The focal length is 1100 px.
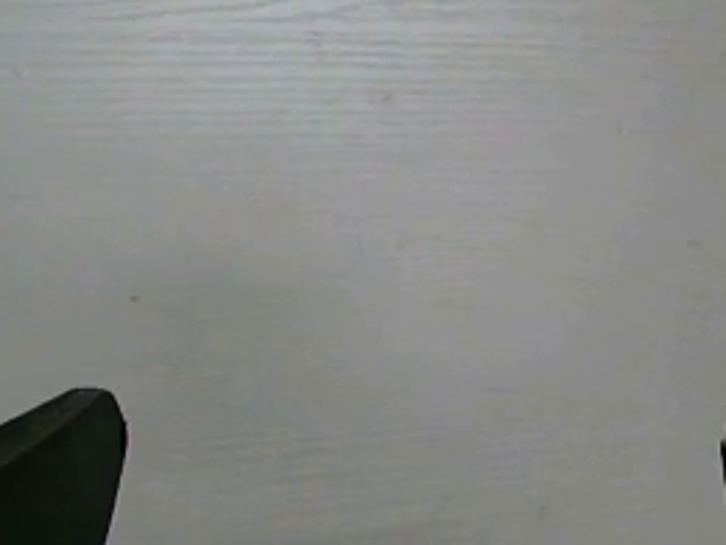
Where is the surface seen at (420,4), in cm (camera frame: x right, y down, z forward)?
(2.2, -9.9, 40.6)

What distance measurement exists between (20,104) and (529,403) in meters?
0.21

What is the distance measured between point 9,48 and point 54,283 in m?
0.08

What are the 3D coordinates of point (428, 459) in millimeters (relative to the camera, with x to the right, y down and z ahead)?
(25, 70, 412)

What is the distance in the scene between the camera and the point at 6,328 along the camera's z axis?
1.292 ft

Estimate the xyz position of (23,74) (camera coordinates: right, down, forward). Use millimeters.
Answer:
(-117, -68, 391)

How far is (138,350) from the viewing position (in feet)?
1.31

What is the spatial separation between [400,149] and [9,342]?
0.15 m

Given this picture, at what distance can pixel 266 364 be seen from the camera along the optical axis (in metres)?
0.40

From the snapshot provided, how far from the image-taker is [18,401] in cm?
39.5

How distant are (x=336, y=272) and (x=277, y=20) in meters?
0.09

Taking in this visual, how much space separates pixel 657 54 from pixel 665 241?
7.2 centimetres

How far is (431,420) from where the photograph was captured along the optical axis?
41.1cm

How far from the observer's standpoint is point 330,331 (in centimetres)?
40.6

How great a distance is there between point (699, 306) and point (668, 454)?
0.06 m

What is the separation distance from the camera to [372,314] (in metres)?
0.41

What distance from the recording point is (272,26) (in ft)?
1.31

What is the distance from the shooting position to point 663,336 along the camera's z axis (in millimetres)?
420
